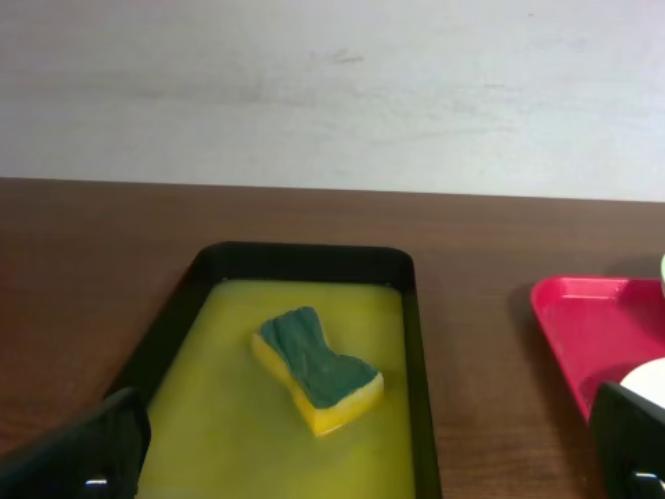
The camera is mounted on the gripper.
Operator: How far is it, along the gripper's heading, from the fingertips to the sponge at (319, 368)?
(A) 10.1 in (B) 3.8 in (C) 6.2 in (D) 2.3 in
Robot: (C)
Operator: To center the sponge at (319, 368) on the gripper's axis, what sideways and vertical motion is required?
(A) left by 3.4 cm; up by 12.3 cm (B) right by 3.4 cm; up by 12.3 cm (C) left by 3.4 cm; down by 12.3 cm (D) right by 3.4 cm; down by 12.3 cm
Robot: (C)
